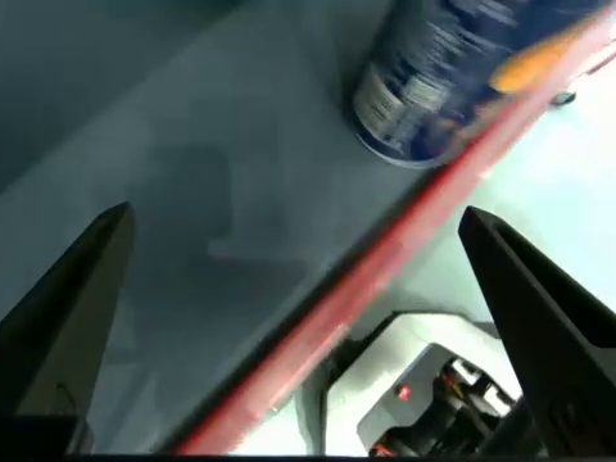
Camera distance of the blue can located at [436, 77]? ~167 millimetres
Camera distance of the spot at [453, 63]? ~159 millimetres
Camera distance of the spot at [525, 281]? ~100 millimetres
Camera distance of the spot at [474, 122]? ~188 millimetres
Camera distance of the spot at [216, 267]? ~194 millimetres
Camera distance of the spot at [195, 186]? ~203 millimetres
